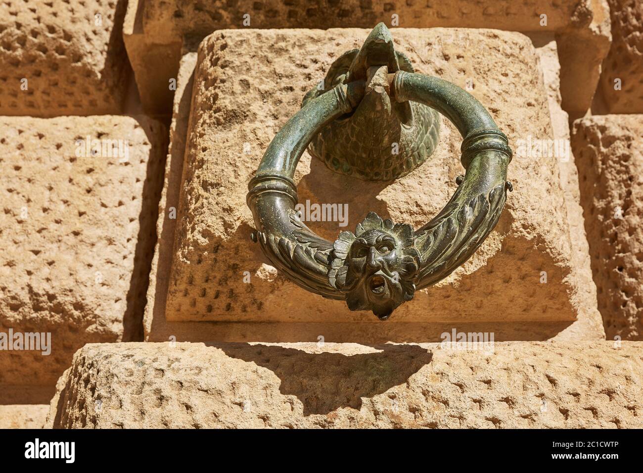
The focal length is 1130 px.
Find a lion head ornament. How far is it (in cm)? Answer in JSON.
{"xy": [375, 265], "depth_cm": 140.9}
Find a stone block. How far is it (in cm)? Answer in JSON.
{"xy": [271, 103], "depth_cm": 186.2}
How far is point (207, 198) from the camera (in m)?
1.793
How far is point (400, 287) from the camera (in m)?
1.415
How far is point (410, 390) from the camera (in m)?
1.566
